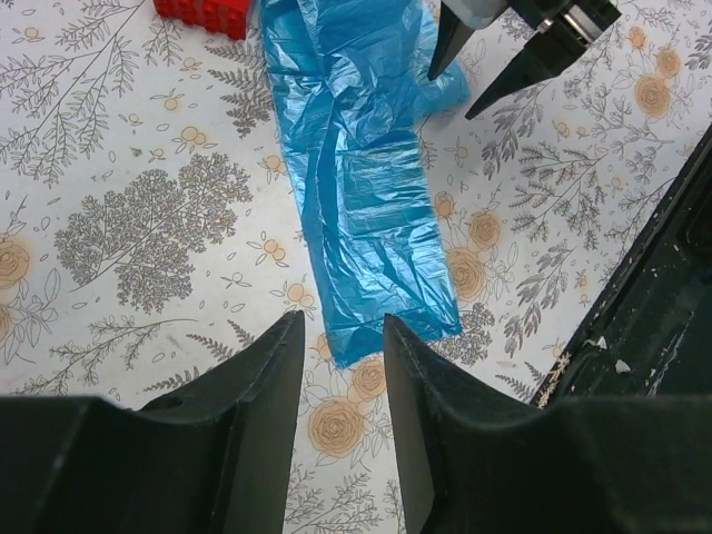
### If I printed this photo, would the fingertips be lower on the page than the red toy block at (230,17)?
yes

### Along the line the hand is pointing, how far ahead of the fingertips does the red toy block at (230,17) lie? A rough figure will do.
23 centimetres

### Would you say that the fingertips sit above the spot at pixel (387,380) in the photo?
yes

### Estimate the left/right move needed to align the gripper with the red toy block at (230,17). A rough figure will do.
8 centimetres left

